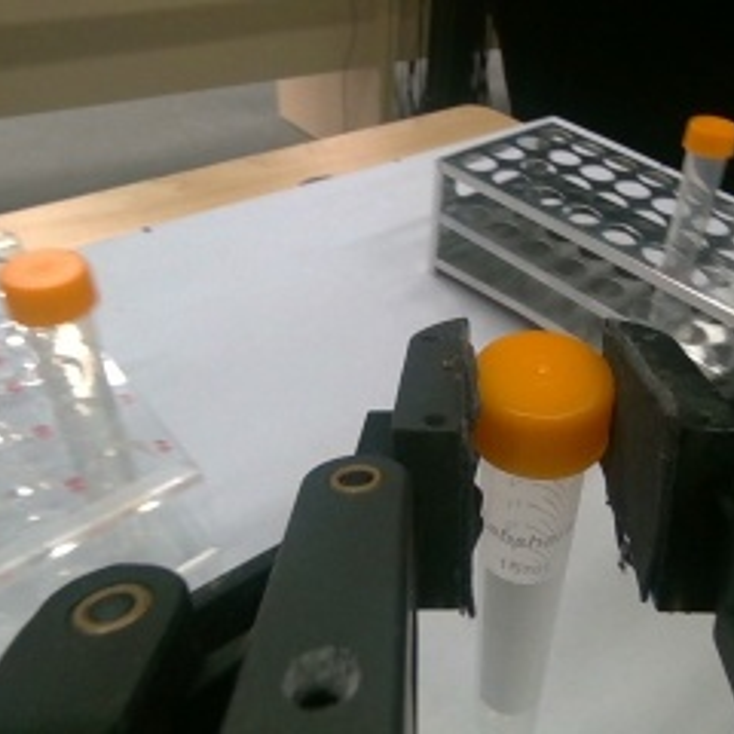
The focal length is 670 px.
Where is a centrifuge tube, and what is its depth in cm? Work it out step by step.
Pixel: (47, 282)
Endpoints: (34, 251), (120, 481)
Size in pixels = sqrt((120 - 34)^2 + (481 - 251)^2) = 246 px
Actual size: about 6.4 cm
Distance from the camera = focal length * actual size / size in pixels = 670 * 6.4 / 246 = 17.4 cm
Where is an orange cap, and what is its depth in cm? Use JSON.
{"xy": [542, 374], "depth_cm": 9.9}
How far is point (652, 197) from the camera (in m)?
0.351
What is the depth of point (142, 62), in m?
1.398
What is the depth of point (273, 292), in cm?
37.2
